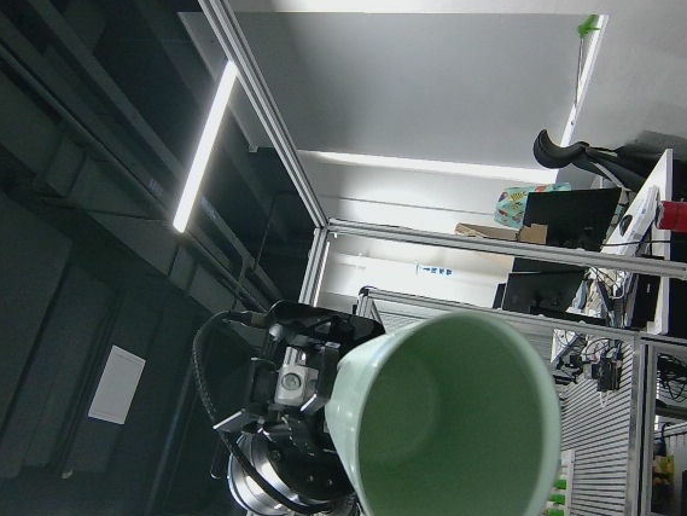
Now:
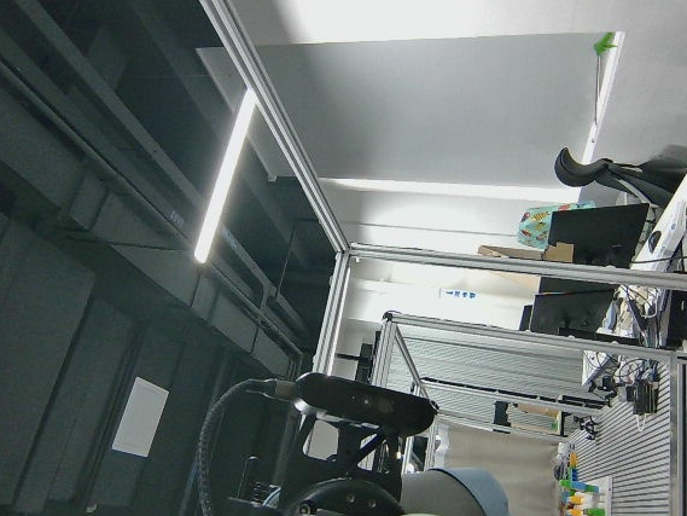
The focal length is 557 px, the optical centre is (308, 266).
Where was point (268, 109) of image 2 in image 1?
[248, 79]
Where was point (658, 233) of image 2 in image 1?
[629, 217]
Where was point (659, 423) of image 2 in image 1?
[621, 400]
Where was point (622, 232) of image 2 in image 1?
[594, 215]
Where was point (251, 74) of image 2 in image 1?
[231, 43]
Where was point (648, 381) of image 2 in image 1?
[613, 359]
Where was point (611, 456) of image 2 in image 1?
[574, 430]
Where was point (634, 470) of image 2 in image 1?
[595, 444]
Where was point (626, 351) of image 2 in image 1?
[593, 330]
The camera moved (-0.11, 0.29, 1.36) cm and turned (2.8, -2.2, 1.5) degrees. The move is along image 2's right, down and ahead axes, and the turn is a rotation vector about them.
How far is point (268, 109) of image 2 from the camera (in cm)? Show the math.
Match in image 1: (248, 79)
Lens distortion: small
Corrected for the turn = (248, 79) rotated by (-2.8, 2.2, -1.5) degrees = (266, 111)
Parallax in x = 266 − 268 = -2 px, too small to triangulate
Depth ≈ 97.0 cm
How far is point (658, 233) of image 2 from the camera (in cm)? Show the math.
Match in image 1: (629, 217)
Lens distortion: small
Corrected for the turn = (629, 217) rotated by (-2.8, 2.2, -1.5) degrees = (656, 235)
Parallax in x = 656 − 658 = -2 px, too small to triangulate
Depth ≈ 232.5 cm
